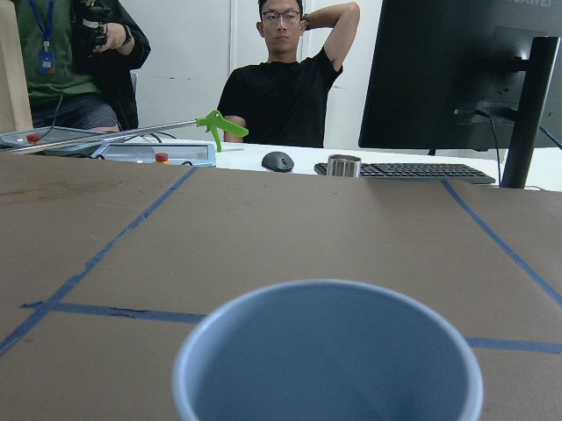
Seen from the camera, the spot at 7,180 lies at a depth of 0.552 metres.
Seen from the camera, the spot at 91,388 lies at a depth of 0.225 metres.
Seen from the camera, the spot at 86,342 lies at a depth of 0.260 metres.
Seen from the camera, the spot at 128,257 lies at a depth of 0.371 metres.
